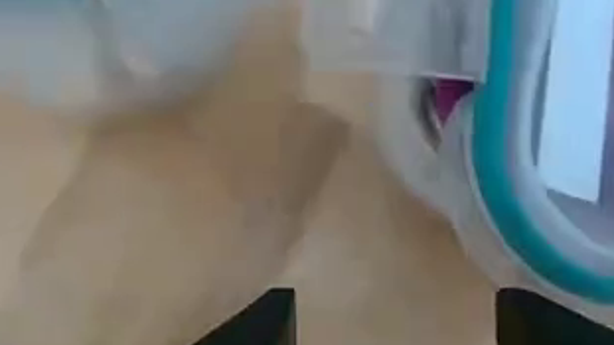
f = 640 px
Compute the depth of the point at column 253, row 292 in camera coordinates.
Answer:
In this image, the depth of the point at column 253, row 292 is roughly 16.8 cm.
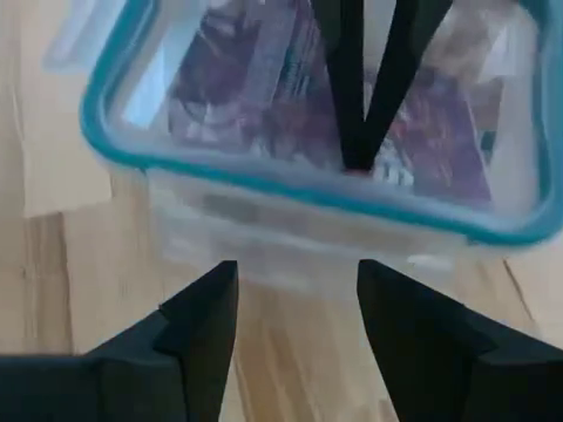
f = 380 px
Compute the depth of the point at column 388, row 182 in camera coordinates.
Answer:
In this image, the depth of the point at column 388, row 182 is roughly 14.5 cm.
